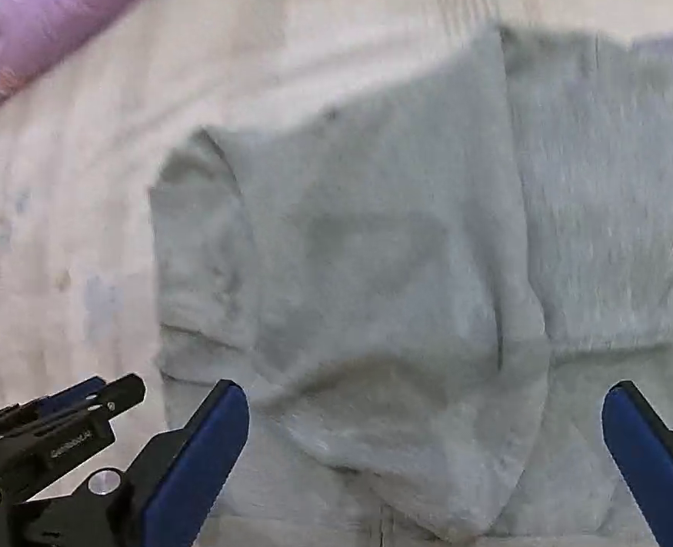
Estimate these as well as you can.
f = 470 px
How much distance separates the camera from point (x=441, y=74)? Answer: The depth is 34.5 cm.
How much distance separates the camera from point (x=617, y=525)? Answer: The depth is 23.7 cm.
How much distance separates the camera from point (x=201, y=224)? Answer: The depth is 44.0 cm.
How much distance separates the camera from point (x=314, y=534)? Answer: The depth is 34.1 cm.
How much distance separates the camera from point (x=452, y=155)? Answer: The depth is 33.1 cm.
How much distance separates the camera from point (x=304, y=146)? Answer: The depth is 39.6 cm.
